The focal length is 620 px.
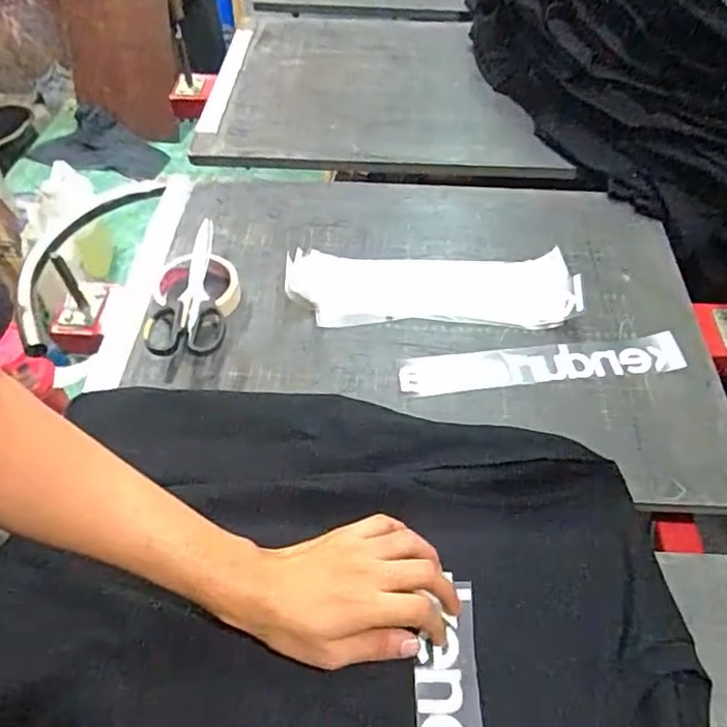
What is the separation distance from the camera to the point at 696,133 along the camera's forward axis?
0.72 metres

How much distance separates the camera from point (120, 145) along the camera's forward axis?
2.48 m

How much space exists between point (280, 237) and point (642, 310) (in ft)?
1.45

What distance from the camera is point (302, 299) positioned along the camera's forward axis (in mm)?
688

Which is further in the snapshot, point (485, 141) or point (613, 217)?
point (485, 141)

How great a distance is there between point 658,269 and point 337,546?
0.50 meters

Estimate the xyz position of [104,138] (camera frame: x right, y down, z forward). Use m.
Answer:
(-1.035, -0.901, 2.483)

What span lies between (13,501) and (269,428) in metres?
0.23

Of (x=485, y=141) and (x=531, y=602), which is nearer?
(x=531, y=602)

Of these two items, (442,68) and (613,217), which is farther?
(442,68)

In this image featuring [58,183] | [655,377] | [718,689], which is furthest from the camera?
[58,183]

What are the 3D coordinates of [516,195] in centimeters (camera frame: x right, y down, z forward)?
(20.8, -22.9, 82.4)

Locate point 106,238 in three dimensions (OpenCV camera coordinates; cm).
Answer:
(-77.9, -38.0, 189.6)

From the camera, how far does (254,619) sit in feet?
1.46

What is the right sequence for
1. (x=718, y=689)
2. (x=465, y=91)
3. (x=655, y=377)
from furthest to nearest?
(x=465, y=91) > (x=655, y=377) > (x=718, y=689)

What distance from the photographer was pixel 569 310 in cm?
65.8

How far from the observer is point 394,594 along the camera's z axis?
17.56 inches

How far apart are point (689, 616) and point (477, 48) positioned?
0.94 meters

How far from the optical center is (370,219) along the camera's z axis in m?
0.78

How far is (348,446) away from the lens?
1.867ft

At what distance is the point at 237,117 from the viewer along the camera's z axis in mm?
964

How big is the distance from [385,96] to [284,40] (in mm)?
234

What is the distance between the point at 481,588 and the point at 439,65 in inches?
35.25
